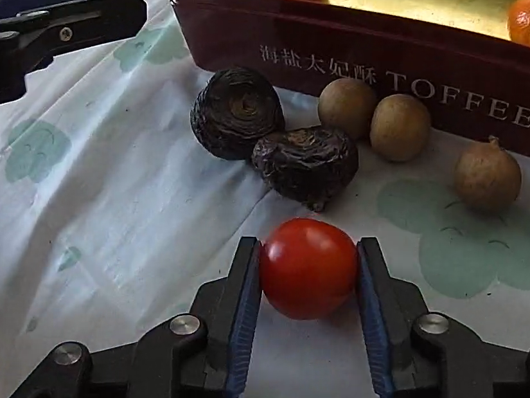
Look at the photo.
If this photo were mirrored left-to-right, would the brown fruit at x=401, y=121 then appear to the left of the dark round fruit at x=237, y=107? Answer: yes
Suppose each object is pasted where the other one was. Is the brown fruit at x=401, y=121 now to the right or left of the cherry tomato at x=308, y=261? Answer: left
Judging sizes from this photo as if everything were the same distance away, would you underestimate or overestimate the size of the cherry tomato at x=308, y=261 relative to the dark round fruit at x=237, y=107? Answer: overestimate
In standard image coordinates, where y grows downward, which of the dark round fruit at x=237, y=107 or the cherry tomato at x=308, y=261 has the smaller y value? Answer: the dark round fruit
